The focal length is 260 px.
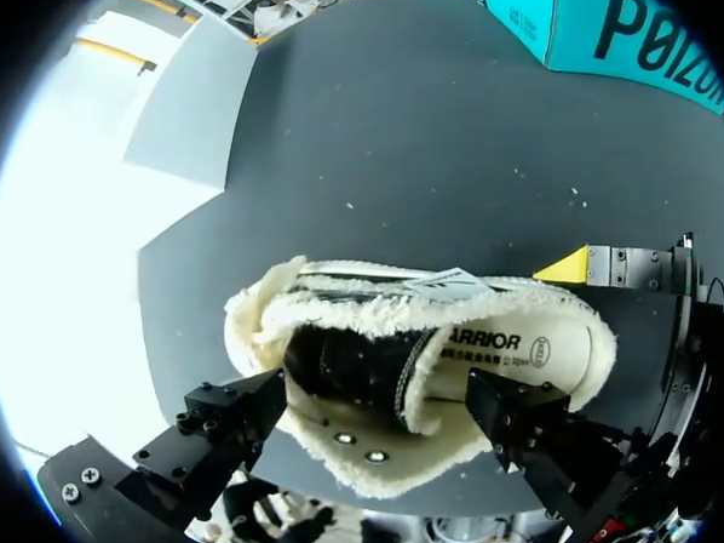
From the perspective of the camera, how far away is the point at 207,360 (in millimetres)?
271

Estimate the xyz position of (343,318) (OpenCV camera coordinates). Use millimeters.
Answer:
(-6, 14, 78)

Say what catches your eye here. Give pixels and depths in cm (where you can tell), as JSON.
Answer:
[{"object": "shoebox", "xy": [635, 36]}, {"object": "dark tongue", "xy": [356, 364], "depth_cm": 11.6}]

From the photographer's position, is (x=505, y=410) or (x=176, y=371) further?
(x=176, y=371)

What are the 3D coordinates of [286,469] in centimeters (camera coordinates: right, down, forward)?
(-9.0, 22.0, 21.5)

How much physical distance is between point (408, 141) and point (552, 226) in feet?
0.40

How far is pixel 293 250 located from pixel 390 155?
111mm

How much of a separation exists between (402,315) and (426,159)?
0.14 meters

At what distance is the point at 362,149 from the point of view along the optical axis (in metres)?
0.19

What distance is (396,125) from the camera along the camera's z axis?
0.18 metres

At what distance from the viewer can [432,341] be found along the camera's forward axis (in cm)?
10.3

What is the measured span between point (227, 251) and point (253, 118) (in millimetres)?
171

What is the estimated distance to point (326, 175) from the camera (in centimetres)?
20.6

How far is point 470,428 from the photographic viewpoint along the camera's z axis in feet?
0.32

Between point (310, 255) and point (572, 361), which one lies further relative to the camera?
point (310, 255)

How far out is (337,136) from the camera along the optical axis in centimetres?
20.5

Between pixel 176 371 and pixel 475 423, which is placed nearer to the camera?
pixel 475 423

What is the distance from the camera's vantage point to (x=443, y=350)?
138mm
